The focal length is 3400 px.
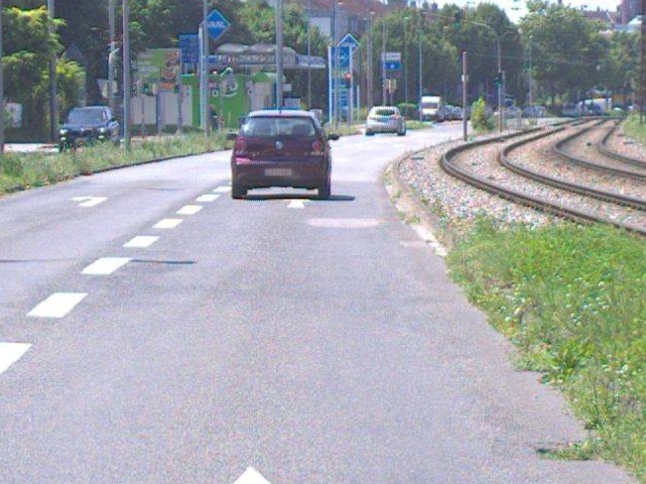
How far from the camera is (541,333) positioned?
73.8 ft

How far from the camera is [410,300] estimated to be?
27277 mm

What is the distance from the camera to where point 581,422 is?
1703 cm

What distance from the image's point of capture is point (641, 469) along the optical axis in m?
14.8

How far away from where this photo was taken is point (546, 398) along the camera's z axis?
59.9ft

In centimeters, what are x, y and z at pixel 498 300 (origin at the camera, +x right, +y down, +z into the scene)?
(136, 45, 2653)

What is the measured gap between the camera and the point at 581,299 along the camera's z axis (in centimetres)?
2292

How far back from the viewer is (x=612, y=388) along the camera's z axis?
18164 millimetres

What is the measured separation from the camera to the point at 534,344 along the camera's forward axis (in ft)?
73.7

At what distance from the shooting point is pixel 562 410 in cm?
1781
